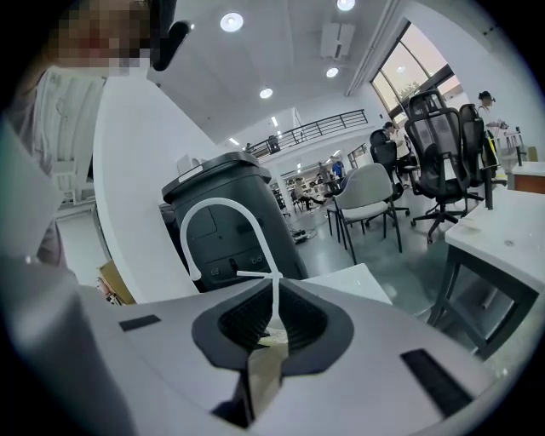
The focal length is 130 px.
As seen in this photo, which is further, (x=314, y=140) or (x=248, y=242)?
(x=314, y=140)

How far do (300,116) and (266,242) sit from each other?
6453 millimetres

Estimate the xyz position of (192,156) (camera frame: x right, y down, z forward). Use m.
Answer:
(-1.279, -0.928, 1.676)

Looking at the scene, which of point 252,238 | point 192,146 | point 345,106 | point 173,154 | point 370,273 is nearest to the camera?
point 370,273

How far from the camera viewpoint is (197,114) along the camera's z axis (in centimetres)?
387.4

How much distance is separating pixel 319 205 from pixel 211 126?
567.2 cm

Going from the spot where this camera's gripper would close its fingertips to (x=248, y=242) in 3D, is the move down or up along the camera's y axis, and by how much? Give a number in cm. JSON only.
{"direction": "down", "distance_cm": 6.1}

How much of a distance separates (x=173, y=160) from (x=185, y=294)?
196.4cm

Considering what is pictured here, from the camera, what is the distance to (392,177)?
1.176 meters

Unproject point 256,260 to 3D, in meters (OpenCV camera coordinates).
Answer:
(-0.088, 0.198, 0.565)

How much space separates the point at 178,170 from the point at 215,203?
6.463 feet

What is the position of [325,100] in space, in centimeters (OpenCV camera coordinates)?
(216.1, -504.9, 428.8)

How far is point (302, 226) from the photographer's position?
2.747 meters

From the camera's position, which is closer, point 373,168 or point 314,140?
point 373,168

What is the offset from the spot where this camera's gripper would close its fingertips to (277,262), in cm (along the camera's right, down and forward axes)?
(1.2, 16.7, 48.8)

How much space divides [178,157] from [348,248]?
8.908 feet

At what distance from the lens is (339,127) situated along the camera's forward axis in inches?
187.85

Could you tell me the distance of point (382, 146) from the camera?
3.570 feet

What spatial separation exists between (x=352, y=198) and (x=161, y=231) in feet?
3.732

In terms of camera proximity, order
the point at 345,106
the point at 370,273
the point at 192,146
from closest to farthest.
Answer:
the point at 370,273 < the point at 192,146 < the point at 345,106

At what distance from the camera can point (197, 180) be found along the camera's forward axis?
1.661 ft

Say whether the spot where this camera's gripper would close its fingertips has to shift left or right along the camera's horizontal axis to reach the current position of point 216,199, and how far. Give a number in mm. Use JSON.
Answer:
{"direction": "left", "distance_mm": 124}

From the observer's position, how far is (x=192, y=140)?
2089 millimetres

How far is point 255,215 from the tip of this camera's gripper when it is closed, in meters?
0.462

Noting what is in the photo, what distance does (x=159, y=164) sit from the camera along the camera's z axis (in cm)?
129.0

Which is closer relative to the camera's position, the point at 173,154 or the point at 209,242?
the point at 209,242

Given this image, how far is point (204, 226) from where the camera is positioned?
0.548 m
